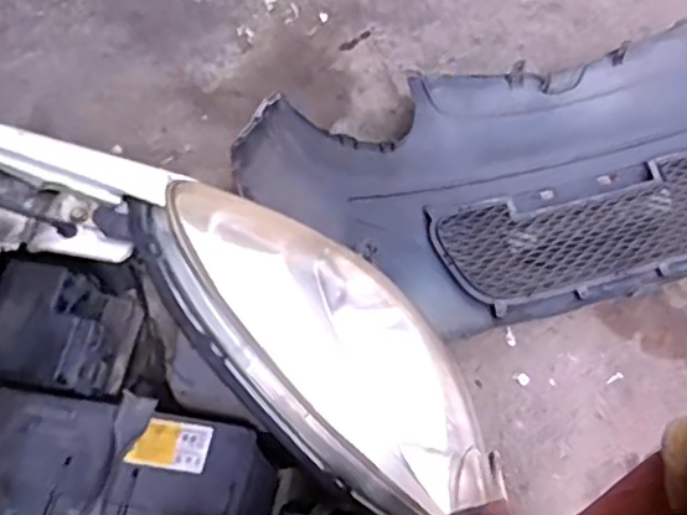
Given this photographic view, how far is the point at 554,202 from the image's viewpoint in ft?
5.78

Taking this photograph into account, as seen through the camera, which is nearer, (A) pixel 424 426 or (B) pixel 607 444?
(A) pixel 424 426

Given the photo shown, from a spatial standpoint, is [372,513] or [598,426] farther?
[598,426]

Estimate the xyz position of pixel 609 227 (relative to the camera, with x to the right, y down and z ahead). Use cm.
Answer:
(66.2, -7.4, 171.7)

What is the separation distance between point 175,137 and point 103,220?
1.33 meters

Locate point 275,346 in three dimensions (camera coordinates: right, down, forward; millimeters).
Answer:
(-59, 81, 660)

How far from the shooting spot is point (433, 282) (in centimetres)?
163.9

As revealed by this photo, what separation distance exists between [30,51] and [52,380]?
1817mm

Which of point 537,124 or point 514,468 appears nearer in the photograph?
point 514,468

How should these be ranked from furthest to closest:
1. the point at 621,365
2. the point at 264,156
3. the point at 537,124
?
the point at 537,124 > the point at 621,365 > the point at 264,156

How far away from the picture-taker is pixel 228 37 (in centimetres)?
216.9

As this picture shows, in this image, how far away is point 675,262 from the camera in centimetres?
165.8

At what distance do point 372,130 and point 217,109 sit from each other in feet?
1.48

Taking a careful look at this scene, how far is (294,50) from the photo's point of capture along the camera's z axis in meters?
2.16

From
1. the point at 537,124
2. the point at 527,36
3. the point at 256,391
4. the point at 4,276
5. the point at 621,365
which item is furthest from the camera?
the point at 527,36

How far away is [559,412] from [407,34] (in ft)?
4.00

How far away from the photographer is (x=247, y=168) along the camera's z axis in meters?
1.34

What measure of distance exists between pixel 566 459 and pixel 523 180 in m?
0.69

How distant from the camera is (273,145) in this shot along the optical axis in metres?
1.47

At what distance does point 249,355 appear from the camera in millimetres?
659

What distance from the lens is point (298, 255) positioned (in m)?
0.74

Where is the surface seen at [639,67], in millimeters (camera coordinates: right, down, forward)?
(758, -488, 1762)

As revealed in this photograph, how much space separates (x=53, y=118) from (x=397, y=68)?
3.170ft
